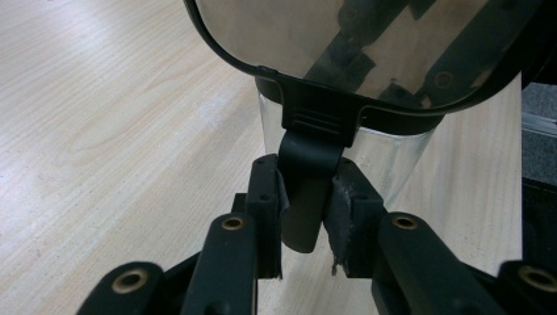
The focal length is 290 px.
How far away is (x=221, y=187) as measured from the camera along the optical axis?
166 mm

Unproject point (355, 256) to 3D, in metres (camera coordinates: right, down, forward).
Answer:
(0.020, 0.025, 0.073)

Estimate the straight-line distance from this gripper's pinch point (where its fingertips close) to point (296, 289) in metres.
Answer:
0.06

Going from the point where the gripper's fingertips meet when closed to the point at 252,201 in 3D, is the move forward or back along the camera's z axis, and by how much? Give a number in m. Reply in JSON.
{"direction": "back", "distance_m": 0.043}

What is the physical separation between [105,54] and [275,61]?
25.8 centimetres

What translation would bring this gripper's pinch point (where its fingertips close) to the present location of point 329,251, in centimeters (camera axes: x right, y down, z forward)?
(1.5, 3.9, 2.7)

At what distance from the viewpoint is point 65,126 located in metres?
0.20

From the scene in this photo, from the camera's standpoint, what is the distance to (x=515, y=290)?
1.94 inches

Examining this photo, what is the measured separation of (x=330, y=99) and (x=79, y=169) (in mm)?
174

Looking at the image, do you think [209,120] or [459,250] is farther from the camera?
[209,120]

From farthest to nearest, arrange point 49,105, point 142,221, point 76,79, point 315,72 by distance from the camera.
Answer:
point 76,79 > point 49,105 > point 142,221 > point 315,72

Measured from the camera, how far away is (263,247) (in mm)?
73

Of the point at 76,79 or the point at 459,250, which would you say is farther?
the point at 76,79

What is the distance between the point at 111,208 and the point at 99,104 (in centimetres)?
9.8

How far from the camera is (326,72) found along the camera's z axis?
0.07m

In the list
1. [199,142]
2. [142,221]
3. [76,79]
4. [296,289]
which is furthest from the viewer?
[76,79]

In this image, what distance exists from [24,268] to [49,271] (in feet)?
0.04

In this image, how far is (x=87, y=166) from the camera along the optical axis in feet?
0.58

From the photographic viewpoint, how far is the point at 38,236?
15.0 cm

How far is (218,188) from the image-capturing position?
0.543ft

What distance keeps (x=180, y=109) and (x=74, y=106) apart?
0.274 feet

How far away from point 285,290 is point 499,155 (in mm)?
153

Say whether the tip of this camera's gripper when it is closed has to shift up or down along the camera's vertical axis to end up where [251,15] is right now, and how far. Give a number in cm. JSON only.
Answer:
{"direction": "up", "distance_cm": 3.9}

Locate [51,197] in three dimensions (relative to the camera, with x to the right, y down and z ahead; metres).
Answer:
(-0.132, 0.023, 0.164)

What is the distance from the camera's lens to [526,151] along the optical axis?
0.94 meters

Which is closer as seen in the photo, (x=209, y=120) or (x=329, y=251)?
(x=329, y=251)

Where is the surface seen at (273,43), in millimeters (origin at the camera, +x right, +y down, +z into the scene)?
(-1, -26, 65)
